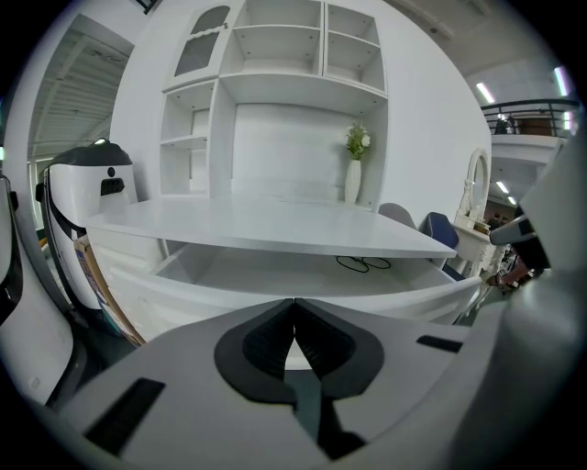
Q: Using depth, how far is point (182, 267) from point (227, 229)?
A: around 11.8 centimetres
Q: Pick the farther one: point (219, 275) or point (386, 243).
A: point (219, 275)
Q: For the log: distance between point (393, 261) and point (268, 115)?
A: around 86.0 centimetres
